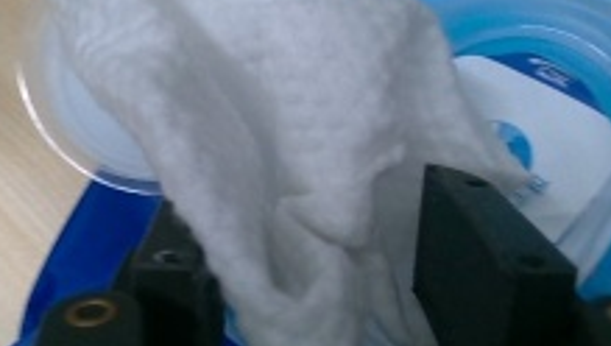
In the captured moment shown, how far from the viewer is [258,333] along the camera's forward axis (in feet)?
0.26

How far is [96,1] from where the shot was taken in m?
0.09

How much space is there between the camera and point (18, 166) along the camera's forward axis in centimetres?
18.4

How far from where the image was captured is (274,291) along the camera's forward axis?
0.08 m

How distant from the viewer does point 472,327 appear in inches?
3.08

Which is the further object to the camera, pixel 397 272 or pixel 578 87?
pixel 578 87

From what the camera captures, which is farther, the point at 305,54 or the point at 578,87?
the point at 578,87

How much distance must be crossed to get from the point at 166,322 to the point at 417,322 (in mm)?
52

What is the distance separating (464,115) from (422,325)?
0.123ft

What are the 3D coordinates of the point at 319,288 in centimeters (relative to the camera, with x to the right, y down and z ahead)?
(0.2, 1.6, 8.2)

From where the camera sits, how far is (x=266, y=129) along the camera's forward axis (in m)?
0.09

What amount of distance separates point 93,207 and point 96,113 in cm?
2.2

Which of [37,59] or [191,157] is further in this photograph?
[37,59]

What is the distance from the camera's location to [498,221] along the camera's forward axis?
8.1 centimetres

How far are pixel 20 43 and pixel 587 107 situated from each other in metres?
0.17

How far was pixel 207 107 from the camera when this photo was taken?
0.288 feet

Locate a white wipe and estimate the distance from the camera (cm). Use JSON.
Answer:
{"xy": [258, 113], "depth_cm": 9.0}

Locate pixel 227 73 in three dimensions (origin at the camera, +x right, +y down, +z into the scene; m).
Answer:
(-0.012, -0.015, 0.090)
